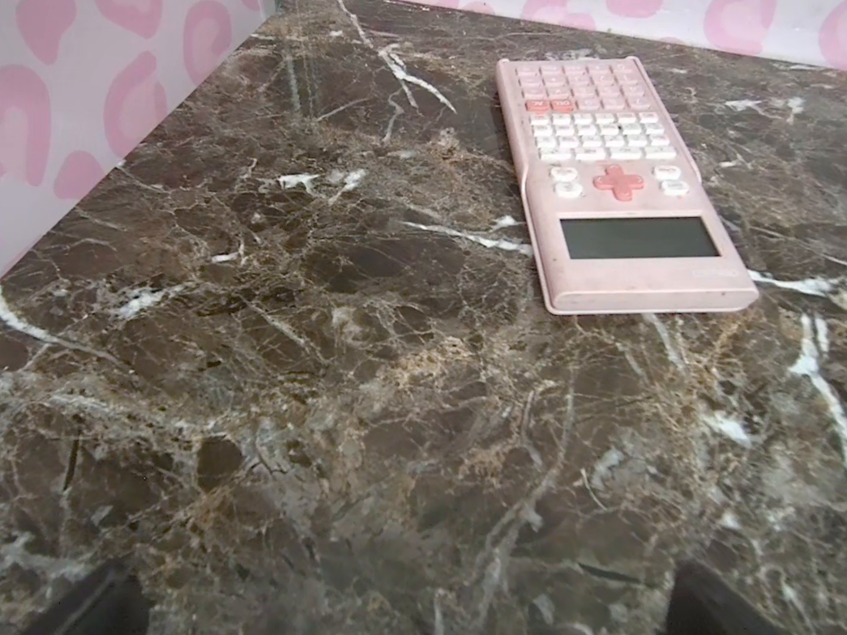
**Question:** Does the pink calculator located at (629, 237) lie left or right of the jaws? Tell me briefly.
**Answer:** From what I can see, right.

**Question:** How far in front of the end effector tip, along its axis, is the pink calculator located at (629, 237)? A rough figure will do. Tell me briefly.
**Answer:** Roughly 14 centimetres.

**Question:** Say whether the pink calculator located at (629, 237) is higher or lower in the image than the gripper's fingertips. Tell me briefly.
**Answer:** The pink calculator located at (629, 237) is higher in the image.

